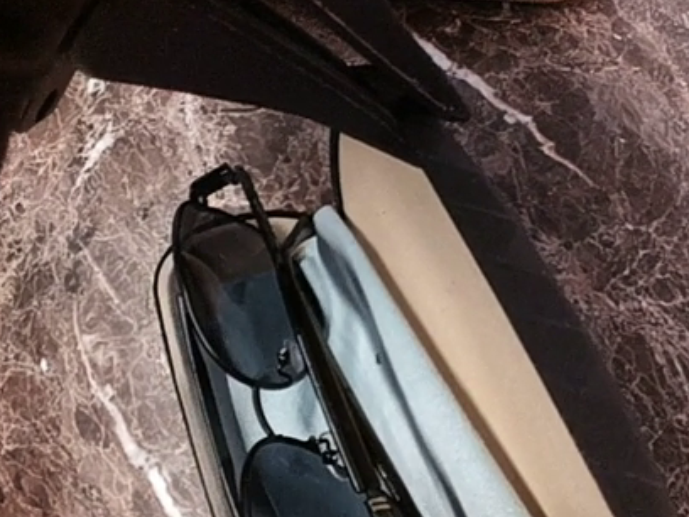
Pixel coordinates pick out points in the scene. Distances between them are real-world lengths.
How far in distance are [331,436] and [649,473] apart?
3.21 inches

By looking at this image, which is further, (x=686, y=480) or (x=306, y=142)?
(x=306, y=142)

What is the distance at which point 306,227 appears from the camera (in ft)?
0.591

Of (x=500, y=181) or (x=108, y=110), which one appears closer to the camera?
(x=500, y=181)

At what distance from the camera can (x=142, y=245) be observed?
202mm

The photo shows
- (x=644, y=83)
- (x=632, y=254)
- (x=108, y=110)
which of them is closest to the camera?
(x=632, y=254)

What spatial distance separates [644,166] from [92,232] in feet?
0.659

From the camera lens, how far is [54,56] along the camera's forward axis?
3.28 inches

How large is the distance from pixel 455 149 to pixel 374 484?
7.8 cm

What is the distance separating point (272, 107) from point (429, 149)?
0.032 meters

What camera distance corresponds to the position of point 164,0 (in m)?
0.086

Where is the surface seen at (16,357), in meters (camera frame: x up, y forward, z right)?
(-0.035, 0.197, -0.127)

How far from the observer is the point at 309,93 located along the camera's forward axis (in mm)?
107

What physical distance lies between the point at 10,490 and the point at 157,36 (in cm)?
17.3

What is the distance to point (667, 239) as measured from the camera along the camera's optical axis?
16.3cm

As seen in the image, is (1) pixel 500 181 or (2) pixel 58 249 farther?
(2) pixel 58 249

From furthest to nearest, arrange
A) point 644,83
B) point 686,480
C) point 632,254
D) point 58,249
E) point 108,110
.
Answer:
point 108,110 → point 58,249 → point 644,83 → point 632,254 → point 686,480

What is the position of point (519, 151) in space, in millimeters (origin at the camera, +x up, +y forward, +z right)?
(36, 185, 58)

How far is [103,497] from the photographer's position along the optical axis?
0.168m

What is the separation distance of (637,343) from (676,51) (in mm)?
120

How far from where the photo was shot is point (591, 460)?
77 mm

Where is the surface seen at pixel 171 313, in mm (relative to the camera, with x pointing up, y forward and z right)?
(-17, 176, -54)

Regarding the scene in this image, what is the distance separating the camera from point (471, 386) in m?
0.128
